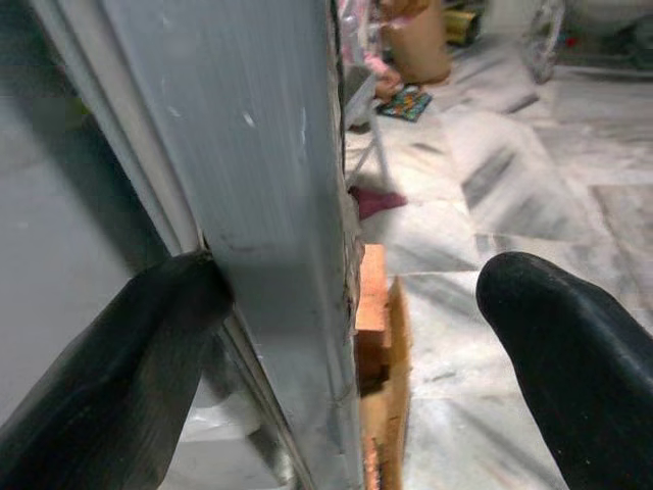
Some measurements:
Q1. Which is at less depth: the spot at (444,253) or the spot at (104,334)?
A: the spot at (104,334)
B: the spot at (444,253)
A1. A

Q2. is the spot at (235,126) nearer to camera compared to the spot at (594,217)
A: Yes
B: No
A2. A

Q3. Estimate the camera's range to the spot at (311,184).
A: 123 millimeters
B: 75 millimeters
A3. B

Q4. How far is the spot at (568,325) from me, looking through this camera?
A: 23 millimeters
B: 40 millimeters
C: 13 millimeters
D: 70 millimeters
A4. D

Q5. Say the depth of the spot at (504,456).
A: 482 millimeters
B: 317 millimeters
C: 734 millimeters
D: 1116 millimeters
A5. C

